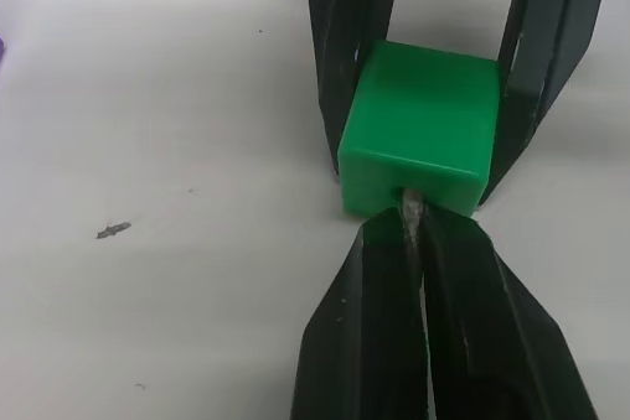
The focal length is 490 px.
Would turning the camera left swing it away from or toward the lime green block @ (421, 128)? away from
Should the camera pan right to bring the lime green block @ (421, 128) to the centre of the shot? yes
